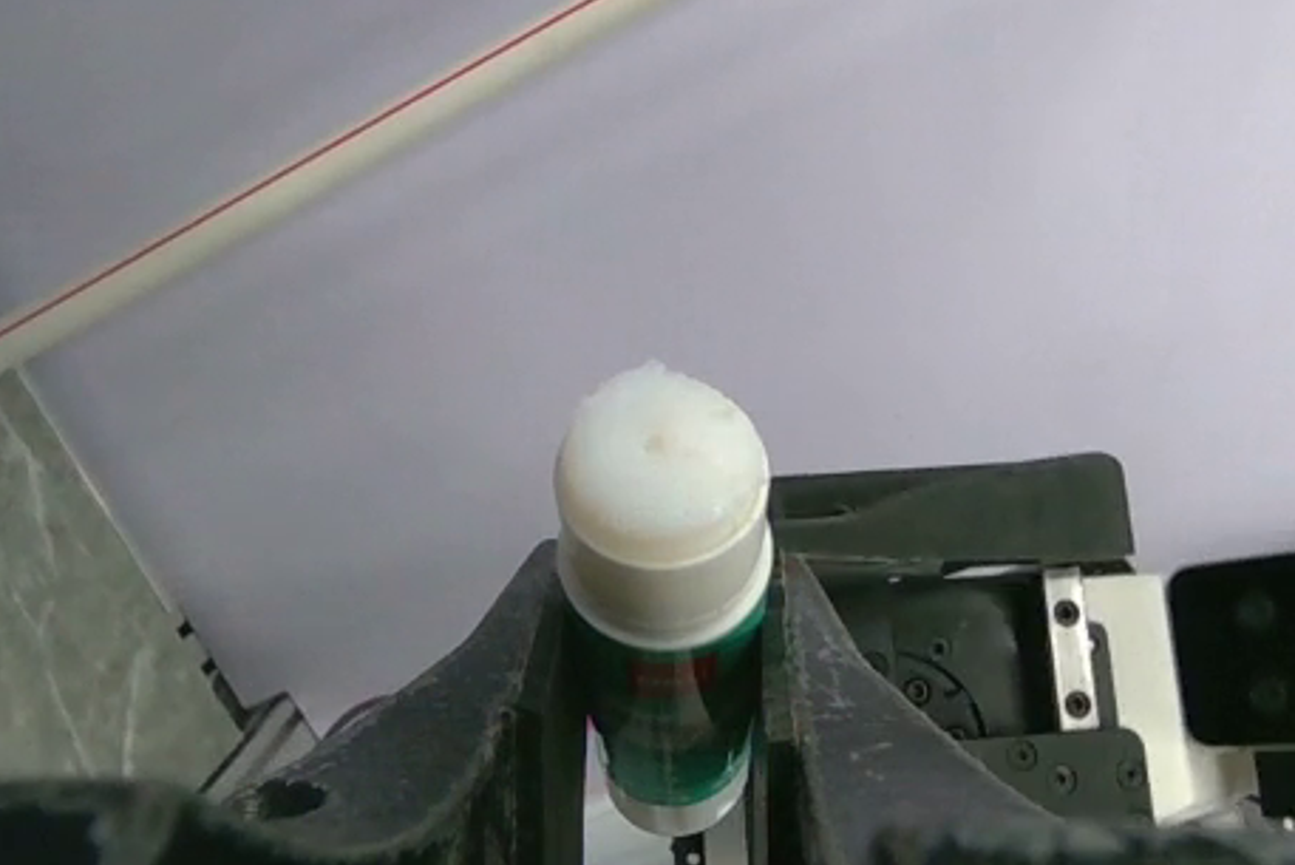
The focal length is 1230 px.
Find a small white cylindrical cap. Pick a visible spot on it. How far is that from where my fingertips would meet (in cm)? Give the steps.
Where the fingertips would meet: pixel (686, 571), depth: about 14.9 cm
Small white cylindrical cap: pixel (661, 460), depth: about 9.6 cm
Forward = object depth - fingertip depth = 9.6 - 14.9 = -5.3 cm
Right of the fingertips: about 0.0 cm
Down from the fingertips: about -1.5 cm
Total distance = sqrt(forward^2 + right^2 + down^2) = sqrt((-5.3)^2 + 0.0^2 + (-1.5)^2) = 5.5 cm
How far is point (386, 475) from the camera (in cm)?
82.3
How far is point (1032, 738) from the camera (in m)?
0.26
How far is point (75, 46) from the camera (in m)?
0.75
